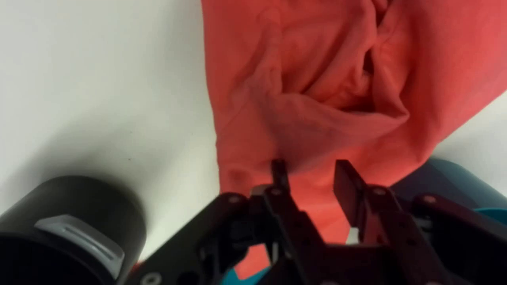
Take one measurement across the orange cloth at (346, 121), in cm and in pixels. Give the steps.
Physical span ≈ 13.9 cm
Edges: (214, 121), (465, 121)
Apparent span = 465 - 214 = 251 px
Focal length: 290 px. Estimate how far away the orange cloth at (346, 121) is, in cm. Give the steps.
Depth = focal length · physical span / apparent span = 290 · 13.9 / 251 = 16.1 cm
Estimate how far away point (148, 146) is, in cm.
25.1
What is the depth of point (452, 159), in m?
0.260
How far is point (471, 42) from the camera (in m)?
0.139
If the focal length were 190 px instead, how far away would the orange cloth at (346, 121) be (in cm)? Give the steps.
Depth = focal length · physical span / apparent span = 190 · 13.9 / 251 = 10.5 cm
